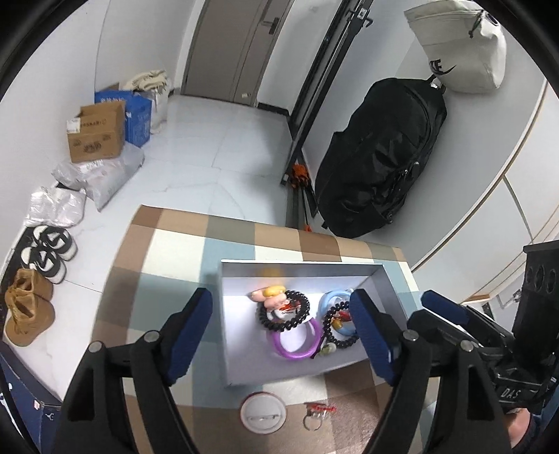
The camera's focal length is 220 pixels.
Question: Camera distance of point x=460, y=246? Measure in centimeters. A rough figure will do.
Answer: 40

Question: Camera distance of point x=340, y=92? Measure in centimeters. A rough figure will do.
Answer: 94

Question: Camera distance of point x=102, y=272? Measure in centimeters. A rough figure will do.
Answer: 53

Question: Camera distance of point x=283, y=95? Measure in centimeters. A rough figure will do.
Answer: 205

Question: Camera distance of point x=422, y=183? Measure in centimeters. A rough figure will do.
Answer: 44

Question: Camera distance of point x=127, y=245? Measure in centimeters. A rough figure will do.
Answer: 20

